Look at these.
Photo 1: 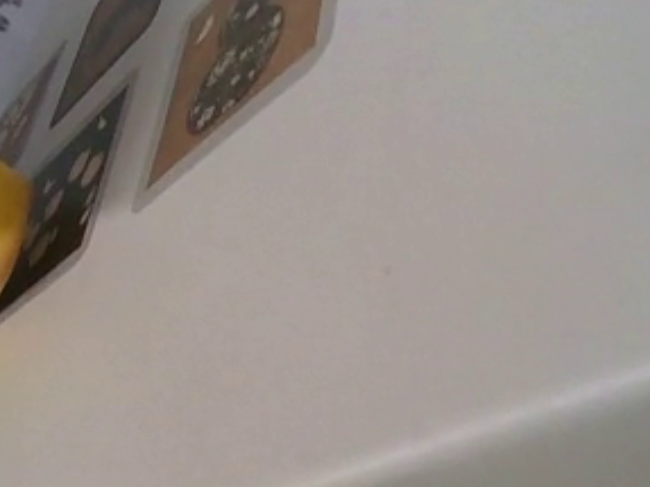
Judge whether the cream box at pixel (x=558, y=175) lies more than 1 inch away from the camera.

Yep.

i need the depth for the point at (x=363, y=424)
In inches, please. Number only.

2.4

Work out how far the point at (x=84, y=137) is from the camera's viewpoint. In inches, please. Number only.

6.1

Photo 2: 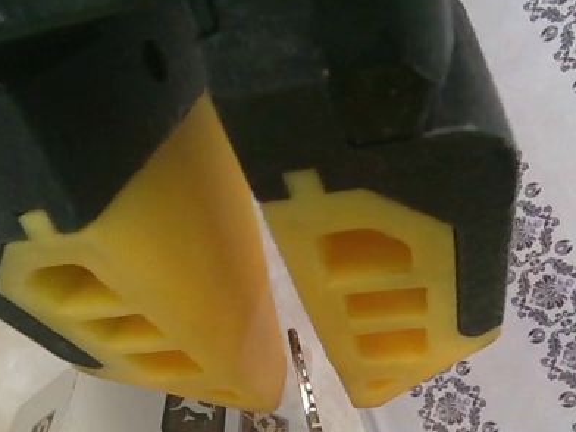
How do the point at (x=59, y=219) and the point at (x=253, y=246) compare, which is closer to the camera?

point at (x=59, y=219)

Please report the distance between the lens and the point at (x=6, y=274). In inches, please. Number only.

2.8

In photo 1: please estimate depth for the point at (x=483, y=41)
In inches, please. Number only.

2.8

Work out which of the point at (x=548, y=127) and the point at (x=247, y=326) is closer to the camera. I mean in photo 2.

point at (x=247, y=326)

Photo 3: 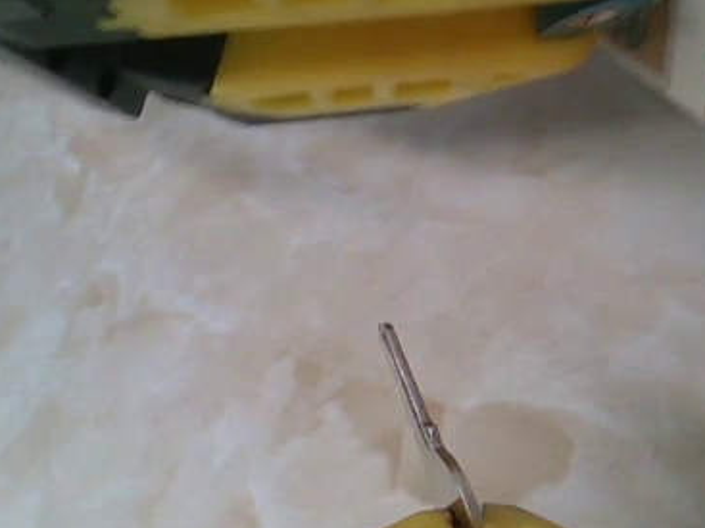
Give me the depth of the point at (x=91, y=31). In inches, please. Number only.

3.8

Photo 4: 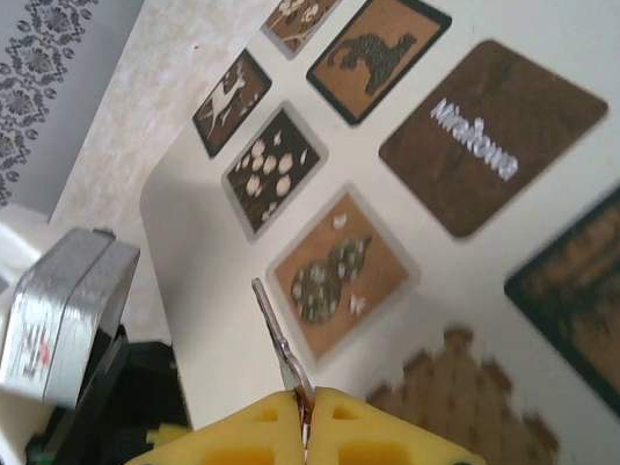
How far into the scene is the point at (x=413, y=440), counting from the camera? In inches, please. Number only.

2.8

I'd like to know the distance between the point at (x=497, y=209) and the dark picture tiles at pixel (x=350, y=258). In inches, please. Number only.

1.5

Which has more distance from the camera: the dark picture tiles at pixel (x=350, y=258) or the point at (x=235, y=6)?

point at (x=235, y=6)

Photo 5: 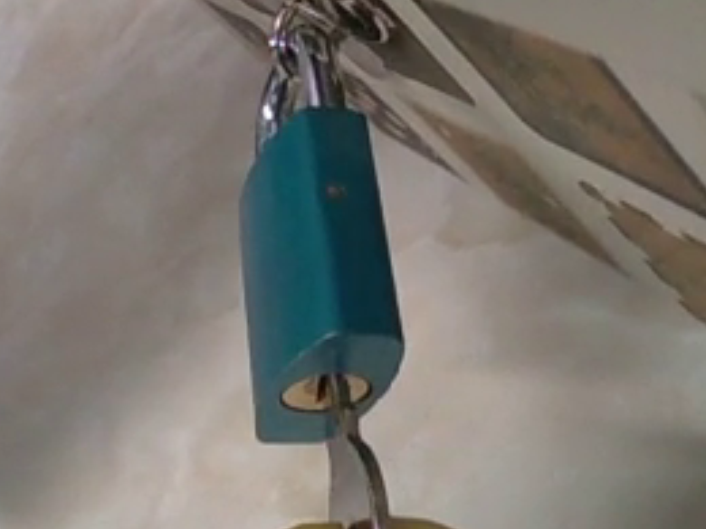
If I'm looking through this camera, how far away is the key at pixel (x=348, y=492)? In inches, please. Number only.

3.7

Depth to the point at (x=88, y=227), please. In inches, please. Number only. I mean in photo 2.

2.5

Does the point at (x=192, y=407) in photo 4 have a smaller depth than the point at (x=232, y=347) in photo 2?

Nope.

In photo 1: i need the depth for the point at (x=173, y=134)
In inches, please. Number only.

4.6

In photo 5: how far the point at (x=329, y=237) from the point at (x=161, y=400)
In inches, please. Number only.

4.0

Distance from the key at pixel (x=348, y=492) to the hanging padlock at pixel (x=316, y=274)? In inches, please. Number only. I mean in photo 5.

0.7

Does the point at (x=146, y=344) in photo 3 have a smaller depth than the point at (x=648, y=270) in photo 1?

Nope.

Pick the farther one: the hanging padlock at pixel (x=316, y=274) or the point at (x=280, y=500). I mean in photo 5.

point at (x=280, y=500)

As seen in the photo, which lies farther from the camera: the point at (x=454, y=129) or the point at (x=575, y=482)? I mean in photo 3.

point at (x=454, y=129)

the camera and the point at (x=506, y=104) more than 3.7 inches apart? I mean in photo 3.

Yep.

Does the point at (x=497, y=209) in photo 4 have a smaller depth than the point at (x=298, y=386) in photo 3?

Yep.

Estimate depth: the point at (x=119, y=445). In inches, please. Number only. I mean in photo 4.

6.2

